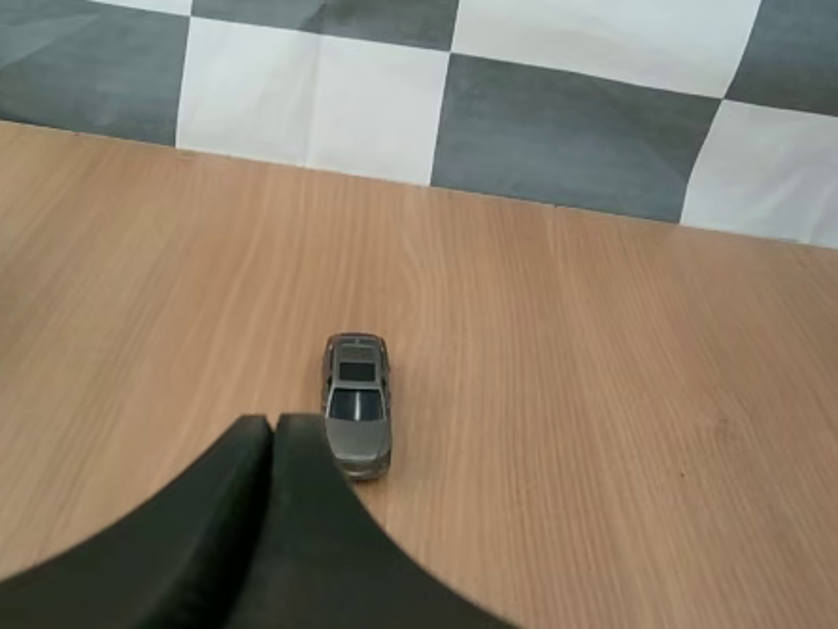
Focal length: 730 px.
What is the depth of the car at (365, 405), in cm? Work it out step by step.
Actual span ≈ 2.4 cm
Edges: (323, 407), (389, 405)
Span in pixels = √((389 - 323)² + (407 - 405)²) = 66 px
Distance from the camera = focal length · actual span / span in pixels = 730 · 2.4 / 66 = 26.5 cm
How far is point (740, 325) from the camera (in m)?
0.374
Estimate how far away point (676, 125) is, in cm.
42.5
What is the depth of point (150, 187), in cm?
40.7
